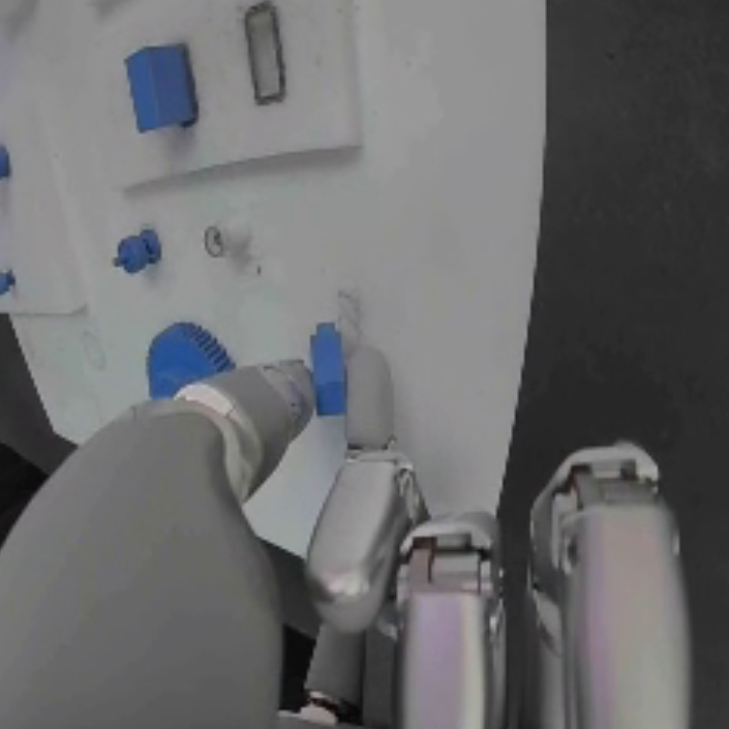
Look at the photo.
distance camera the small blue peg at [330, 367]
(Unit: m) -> 0.135
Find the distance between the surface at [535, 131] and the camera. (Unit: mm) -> 106
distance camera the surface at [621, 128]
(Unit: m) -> 0.097
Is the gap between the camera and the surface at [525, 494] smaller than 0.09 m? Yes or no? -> No
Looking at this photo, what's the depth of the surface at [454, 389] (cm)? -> 14.2
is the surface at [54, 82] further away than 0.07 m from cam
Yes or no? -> Yes
